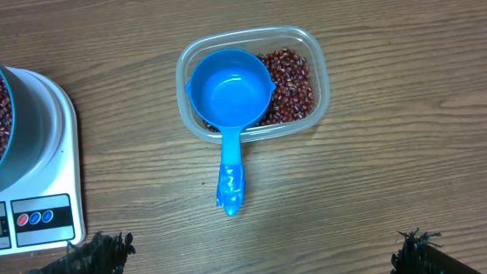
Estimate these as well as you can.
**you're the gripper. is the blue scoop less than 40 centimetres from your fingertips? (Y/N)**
Y

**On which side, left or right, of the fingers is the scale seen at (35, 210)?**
Left

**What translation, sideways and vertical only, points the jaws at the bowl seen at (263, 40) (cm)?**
0.3 centimetres to the left, then 5.0 centimetres up

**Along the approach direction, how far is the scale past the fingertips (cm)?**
19.5 centimetres

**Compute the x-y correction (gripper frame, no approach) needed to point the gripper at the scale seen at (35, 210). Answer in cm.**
27.0 centimetres to the left, then 13.1 centimetres down

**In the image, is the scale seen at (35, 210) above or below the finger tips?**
Above

